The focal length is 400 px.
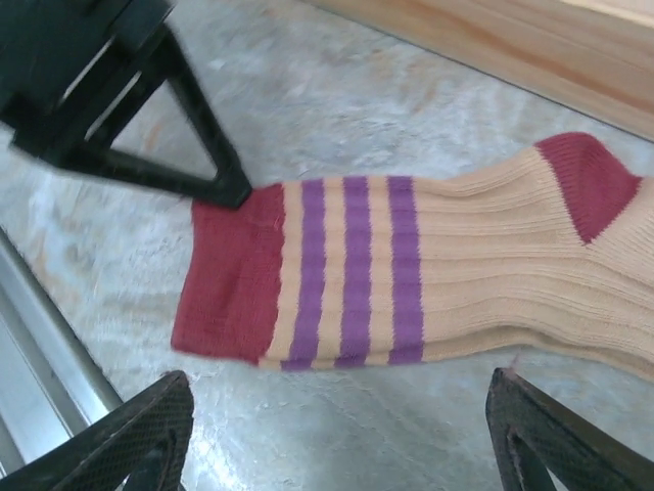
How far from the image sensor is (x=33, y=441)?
173 mm

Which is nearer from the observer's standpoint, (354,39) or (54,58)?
(54,58)

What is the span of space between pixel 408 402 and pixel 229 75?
222 millimetres

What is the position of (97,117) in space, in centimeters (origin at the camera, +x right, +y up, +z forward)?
(-7.9, 4.3, 13.3)

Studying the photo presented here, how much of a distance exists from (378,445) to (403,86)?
0.607ft

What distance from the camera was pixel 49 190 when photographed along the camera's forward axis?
24.1cm

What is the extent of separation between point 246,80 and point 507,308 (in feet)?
0.663

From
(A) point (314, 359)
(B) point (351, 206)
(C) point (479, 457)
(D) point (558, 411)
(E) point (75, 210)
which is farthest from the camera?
(E) point (75, 210)

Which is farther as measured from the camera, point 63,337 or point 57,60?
point 63,337

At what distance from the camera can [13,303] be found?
210 millimetres

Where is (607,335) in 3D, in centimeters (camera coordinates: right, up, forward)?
(10.7, -3.4, 15.3)

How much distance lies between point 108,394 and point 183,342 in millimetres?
44

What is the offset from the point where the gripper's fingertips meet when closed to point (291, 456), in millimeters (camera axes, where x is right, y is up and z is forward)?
(-17, -47, 59)

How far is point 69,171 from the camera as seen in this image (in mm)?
137

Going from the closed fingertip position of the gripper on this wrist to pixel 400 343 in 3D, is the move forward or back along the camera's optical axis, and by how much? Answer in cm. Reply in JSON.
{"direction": "forward", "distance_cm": 6.9}

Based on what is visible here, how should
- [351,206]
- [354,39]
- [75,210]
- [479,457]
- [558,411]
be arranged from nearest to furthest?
[558,411]
[479,457]
[351,206]
[75,210]
[354,39]

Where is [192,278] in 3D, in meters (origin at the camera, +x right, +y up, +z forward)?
(-0.064, -0.015, 0.185)

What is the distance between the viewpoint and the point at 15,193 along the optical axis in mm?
245

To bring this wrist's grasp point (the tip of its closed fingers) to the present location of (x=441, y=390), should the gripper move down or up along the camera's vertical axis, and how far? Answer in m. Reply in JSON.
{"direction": "down", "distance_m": 0.021}

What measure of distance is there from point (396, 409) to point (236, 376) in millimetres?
69

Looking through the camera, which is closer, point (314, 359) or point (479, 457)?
point (479, 457)

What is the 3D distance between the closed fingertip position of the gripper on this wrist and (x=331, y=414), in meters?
0.071

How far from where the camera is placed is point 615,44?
164mm

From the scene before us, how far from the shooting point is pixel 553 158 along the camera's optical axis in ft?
0.563

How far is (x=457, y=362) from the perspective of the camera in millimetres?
158

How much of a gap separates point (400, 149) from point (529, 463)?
15.9 cm

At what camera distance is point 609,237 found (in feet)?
0.535
